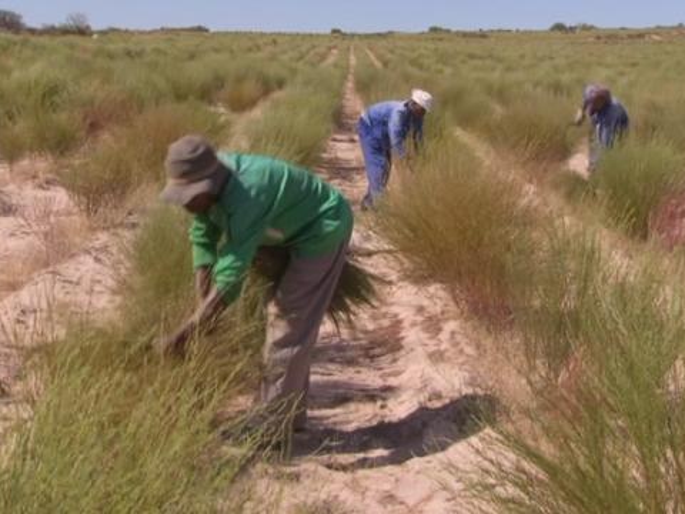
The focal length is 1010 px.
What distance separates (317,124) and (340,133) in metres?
4.15

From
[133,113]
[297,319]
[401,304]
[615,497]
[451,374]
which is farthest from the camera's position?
[133,113]

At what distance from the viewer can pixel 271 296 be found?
422cm

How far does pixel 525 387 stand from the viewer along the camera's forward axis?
4.53 meters

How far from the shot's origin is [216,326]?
3.75 meters

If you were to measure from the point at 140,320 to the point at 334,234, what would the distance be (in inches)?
33.3

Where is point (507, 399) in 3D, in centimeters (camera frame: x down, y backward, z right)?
(63, -450, 74)

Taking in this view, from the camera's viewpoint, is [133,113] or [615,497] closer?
[615,497]

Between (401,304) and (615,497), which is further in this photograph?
(401,304)

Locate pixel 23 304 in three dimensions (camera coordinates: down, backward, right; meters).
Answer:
(0.26, -5.59, -1.76)

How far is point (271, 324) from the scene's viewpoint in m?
4.17

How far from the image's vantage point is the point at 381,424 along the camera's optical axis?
458 cm

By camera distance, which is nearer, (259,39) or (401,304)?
(401,304)

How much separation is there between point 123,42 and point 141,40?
17.3ft

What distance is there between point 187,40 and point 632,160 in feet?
168

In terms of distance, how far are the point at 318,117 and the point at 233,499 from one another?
10.3m

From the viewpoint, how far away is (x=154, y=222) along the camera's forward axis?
5.06 meters

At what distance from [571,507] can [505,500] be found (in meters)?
0.18

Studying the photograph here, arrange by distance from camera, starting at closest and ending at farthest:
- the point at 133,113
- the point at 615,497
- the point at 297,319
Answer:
the point at 615,497
the point at 297,319
the point at 133,113

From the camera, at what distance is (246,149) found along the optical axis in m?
9.08

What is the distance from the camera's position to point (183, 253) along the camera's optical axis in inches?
188

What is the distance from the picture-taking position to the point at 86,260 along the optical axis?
6.81 m

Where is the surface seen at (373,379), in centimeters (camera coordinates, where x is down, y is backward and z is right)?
(63, -517, 16)
